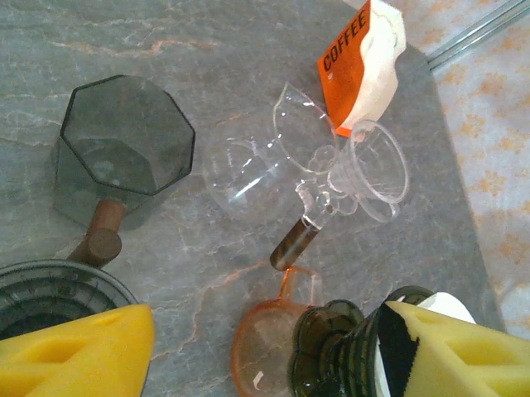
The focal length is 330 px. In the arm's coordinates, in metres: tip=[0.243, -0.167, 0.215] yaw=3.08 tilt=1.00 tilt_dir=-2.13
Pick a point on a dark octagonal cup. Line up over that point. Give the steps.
Dark octagonal cup: at (125, 141)
Spot straight below the gripper: (108, 326)
Gap right in the picture ≈ -0.027 m (as if seen from straight overhead; perspective puts the point's pixel right of the landing spot)
Gap up in the picture ≈ 0.107 m
Picture right, in the arm's axes = (cos(yaw), sin(yaw)) = (cos(3.08), sin(3.08)) = (-0.998, 0.062)
Picture up, in the arm's axes = (-sin(yaw), cos(yaw)) = (-0.062, -0.998)
Move = gap right × picture right + gap up × picture up = -0.027 × (-0.998, 0.062) + 0.107 × (-0.062, -0.998) = (0.020, -0.108) m
Goal = tip + move = (0.243, -0.167) + (0.020, -0.108) = (0.263, -0.275) m
Distance to move = √(0.020² + (-0.108)²) = 0.110 m
Already lined up (within 0.02 m)? 0.110 ≥ 0.02, so no
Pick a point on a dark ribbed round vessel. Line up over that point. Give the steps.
Dark ribbed round vessel: at (50, 289)
Spot straight below the gripper: (108, 326)
Gap right in the picture ≈ -0.047 m
Gap up in the picture ≈ 0.018 m
Picture right, in the arm's axes = (cos(yaw), sin(yaw)) = (cos(3.08), sin(3.08)) = (-0.998, 0.062)
Picture up, in the arm's axes = (-sin(yaw), cos(yaw)) = (-0.062, -0.998)
Move = gap right × picture right + gap up × picture up = -0.047 × (-0.998, 0.062) + 0.018 × (-0.062, -0.998) = (0.046, -0.021) m
Goal = tip + move = (0.243, -0.167) + (0.046, -0.021) = (0.289, -0.188) m
Distance to move = √(0.046² + (-0.021)²) = 0.051 m
Already lined up (within 0.02 m)? 0.051 ≥ 0.02, so no
